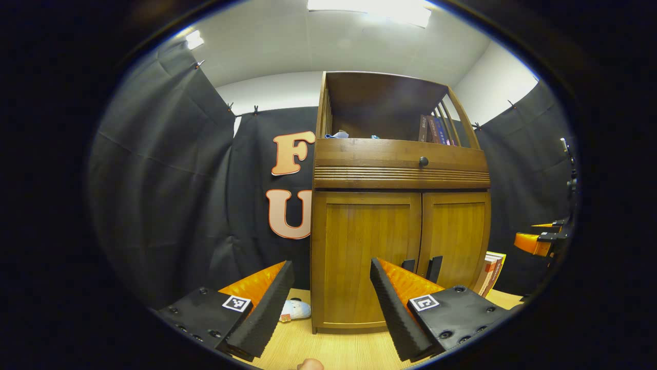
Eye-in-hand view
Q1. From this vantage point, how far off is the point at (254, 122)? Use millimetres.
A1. Close to 1035 mm.

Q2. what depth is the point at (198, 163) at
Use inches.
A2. Its depth is about 25.1 in.

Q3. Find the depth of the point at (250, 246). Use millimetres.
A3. 833 mm, roughly.

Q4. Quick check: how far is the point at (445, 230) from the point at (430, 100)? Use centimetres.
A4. 72.9 cm

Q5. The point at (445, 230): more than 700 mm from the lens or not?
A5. no

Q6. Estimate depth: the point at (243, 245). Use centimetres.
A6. The point at (243, 245) sits about 81.2 cm away.

